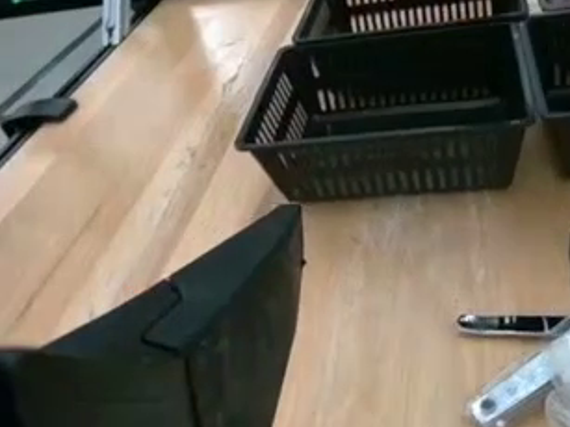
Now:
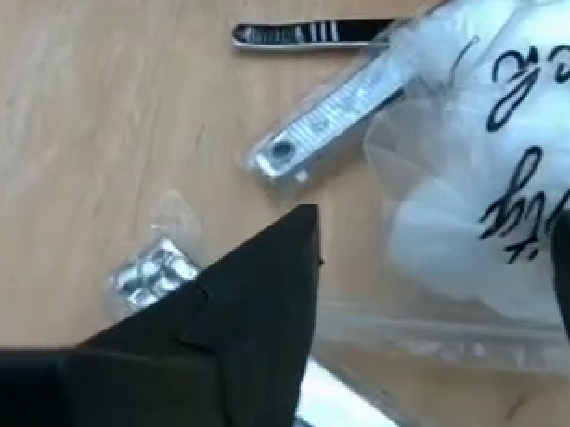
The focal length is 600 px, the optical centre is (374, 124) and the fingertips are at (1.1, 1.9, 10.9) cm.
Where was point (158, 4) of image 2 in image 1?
[402, 300]
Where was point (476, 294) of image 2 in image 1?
out of view
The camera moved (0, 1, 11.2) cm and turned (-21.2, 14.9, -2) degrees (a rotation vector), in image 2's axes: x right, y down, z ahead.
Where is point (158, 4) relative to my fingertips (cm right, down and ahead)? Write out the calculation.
Same point in image 1: (402, 300)
Lens distortion: small
Corrected for the turn = (402, 300) rotated by (21.2, -14.9, 2) degrees = (242, 71)
Parallax in x = 242 - 158 = 84 px
Pixels from centre = 242 - 374 = -132 px
Depth = (focal length * move right - pixels from centre * move ahead) / parallax = (600 * 0 - (-132) * 11.2) / 84 = (0 - (-1478.4)) / 84 = 1478.4 / 84 = 17.6 cm
Right of the camera = (x - centre x) * depth / focal length = (158 - 374) * 17.6 / 600 = -6.3 cm
Down from the camera = (y - centre y) * depth / focal length = (4 - 124) * 17.6 / 600 = -3.5 cm
Offset = (right, down, depth) - fingertips = (-6.3, -3.5, 17.6) - (1.1, 1.9, 10.9) = (-7.4, -5.4, 6.7) cm
Between the fingers? no
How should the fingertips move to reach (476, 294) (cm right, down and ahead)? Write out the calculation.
Same point in image 1: out of view, so can't triangulate
Depth by eye ~ 11.2 cm
Right of the camera = (x - centre x) * depth / focal length = (476 - 374) * 11.2 / 600 = 1.9 cm
Down from the camera = (y - centre y) * depth / focal length = (294 - 124) * 11.2 / 600 = 3.2 cm
Offset = (right, down, depth) - fingertips = (1.9, 3.2, 11.2) - (1.1, 1.9, 10.9) = (0.8, 1.3, 0.3) cm
Between the fingers? maybe
